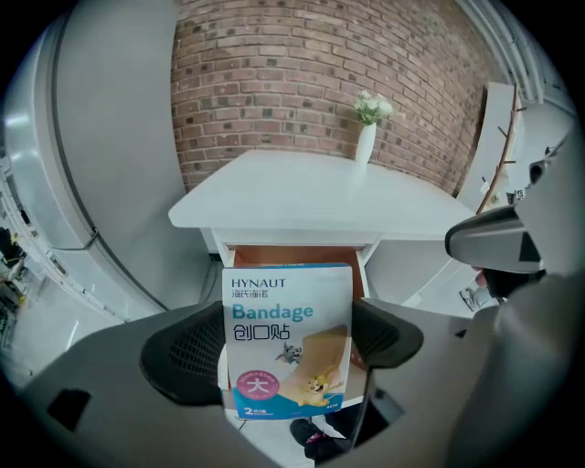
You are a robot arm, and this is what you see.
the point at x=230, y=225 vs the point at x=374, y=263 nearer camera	the point at x=230, y=225
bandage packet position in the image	x=284, y=315
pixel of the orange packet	not in the image
